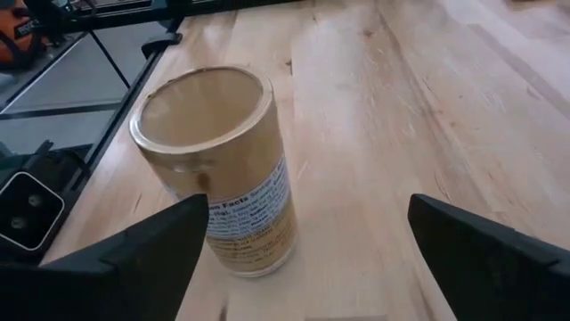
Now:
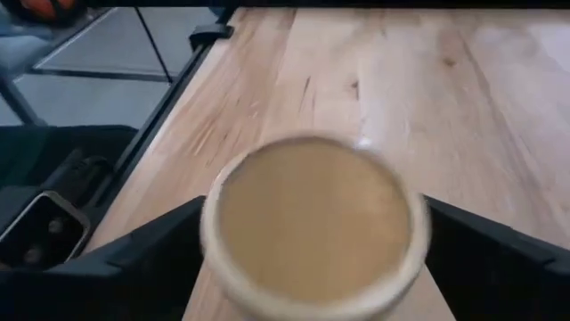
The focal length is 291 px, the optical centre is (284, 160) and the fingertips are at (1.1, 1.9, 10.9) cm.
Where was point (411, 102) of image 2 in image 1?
[335, 68]
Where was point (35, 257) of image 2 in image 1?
[20, 225]
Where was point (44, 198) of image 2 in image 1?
[23, 175]
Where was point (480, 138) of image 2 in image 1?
[391, 86]
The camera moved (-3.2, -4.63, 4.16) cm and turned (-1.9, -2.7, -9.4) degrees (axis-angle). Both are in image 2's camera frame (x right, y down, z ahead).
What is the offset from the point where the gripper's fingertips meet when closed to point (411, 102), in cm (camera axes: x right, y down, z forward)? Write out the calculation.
In image 1: (335, 68)
Lens distortion: small
Without the rotation = (335, 68) rotated by (1.9, 2.7, 9.4) degrees = (365, 67)
Shift in x = 365 - 411 = -46 px
Pixels from centre = 365 - 284 = 81 px
Depth = (focal length * move right - pixels from centre * move ahead) / shift = (291 * (-3.2) - 81 * 4.16) / (-46) = (-931.2 - 336.96) / (-46) = -1268.16 / (-46) = 27.6 cm
Right of the camera = (x - centre x) * depth / focal length = (411 - 284) * 27.6 / 291 = 12.0 cm
Down from the camera = (y - centre y) * depth / focal length = (102 - 160) * 27.6 / 291 = -5.5 cm
Offset = (right, down, depth) - fingertips = (12.0, -5.5, 27.6) - (1.1, 1.9, 10.9) = (10.9, -7.4, 16.7) cm
Between the fingers? no
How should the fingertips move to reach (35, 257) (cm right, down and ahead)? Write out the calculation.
In image 1: (20, 225)
Lens distortion: small
Without the rotation = (20, 225) rotated by (1.9, 2.7, 9.4) degrees = (39, 172)
Shift in y = 172 - 257 = -85 px
Pixels from centre = 172 - 160 = 12 px
Depth = (focal length * move down - pixels from centre * move ahead) / shift = (291 * (-4.63) - 12 * 4.16) / (-85) = (-1347.33 - 49.92) / (-85) = -1397.25 / (-85) = 16.4 cm
Right of the camera ~ -14.2 cm
Down from the camera ~ 5.5 cm
Offset = (right, down, depth) - fingertips = (-14.2, 5.5, 16.4) - (1.1, 1.9, 10.9) = (-15.3, 3.6, 5.5) cm
Between the fingers? no
